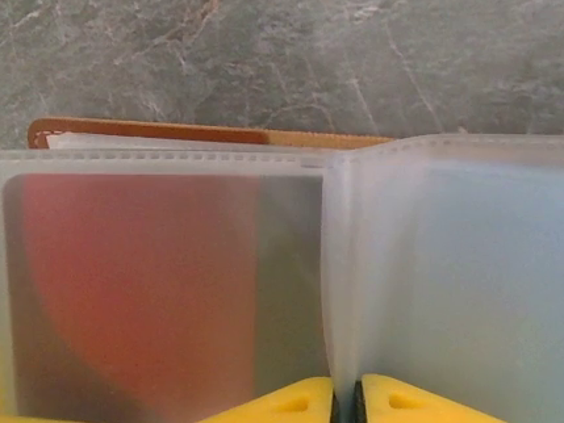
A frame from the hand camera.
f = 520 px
Prompt: Quick check: fingertips to the red card at column 136, row 276, along the approach axis, how far? No need to be exact. Say it as you would aloud.
Response: twelve millimetres

Prompt: Should the TCP slide left or right to align with the red card at column 136, row 276?
Response: left

Prompt: wrist camera: gripper needs up or down to point at the red card at column 136, row 276?
Response: up

